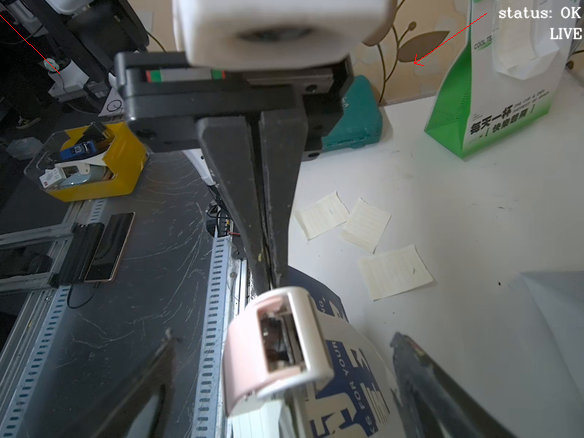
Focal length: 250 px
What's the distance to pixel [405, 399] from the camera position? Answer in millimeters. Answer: around 94 mm
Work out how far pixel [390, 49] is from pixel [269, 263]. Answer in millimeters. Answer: around 650 mm
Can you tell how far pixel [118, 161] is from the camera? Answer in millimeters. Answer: around 618 mm
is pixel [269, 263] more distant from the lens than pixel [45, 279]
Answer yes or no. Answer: no
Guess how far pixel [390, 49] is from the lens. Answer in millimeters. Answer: around 586 mm
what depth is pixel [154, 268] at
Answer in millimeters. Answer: around 537 mm
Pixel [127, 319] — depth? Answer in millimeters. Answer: around 491 mm
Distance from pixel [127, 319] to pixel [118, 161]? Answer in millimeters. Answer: around 375 mm
